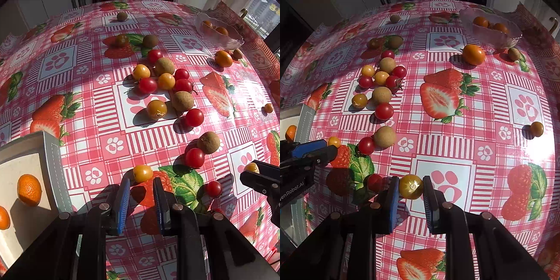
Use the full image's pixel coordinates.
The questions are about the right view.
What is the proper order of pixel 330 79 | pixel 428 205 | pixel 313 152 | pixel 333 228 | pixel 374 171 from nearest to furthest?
pixel 333 228 < pixel 428 205 < pixel 313 152 < pixel 374 171 < pixel 330 79

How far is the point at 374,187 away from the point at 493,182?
0.144 meters

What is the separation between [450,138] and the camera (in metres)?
0.156

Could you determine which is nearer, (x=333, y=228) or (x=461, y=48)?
(x=333, y=228)

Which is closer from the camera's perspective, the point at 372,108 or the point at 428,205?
the point at 428,205

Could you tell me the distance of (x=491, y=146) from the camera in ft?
0.487

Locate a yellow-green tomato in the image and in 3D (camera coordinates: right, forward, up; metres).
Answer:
(411, 186), at (-0.007, 0.109, -0.040)

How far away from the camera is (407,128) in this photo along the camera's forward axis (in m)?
0.167

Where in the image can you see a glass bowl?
(497, 37)

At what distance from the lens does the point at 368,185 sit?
0.143 meters

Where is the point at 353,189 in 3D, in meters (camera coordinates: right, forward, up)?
(-0.092, 0.157, -0.069)

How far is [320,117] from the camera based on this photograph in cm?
19.4

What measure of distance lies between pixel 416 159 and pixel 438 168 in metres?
0.028

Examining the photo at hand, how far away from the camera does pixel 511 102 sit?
0.515ft

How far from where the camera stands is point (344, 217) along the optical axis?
6.1 centimetres

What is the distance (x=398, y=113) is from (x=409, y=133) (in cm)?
3.2

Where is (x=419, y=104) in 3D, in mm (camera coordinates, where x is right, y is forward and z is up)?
(0, 172, 46)

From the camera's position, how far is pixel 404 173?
0.508 ft

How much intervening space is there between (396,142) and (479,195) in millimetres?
123
